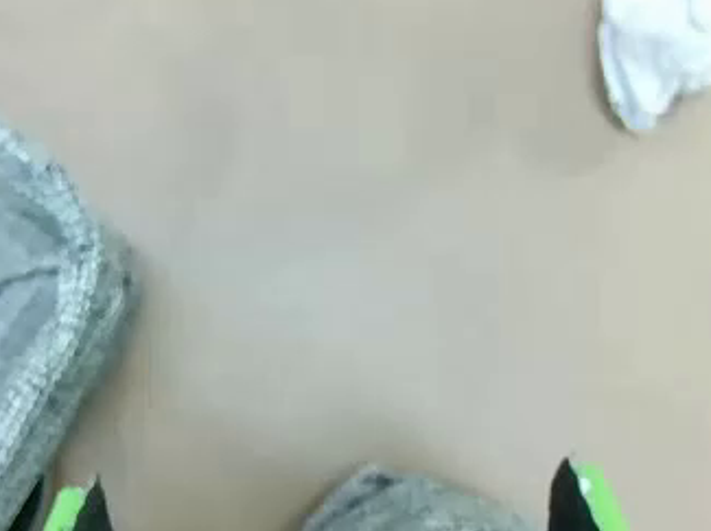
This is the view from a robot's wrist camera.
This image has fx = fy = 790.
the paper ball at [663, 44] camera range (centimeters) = 27.7
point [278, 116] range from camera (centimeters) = 26.2
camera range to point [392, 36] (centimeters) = 27.5
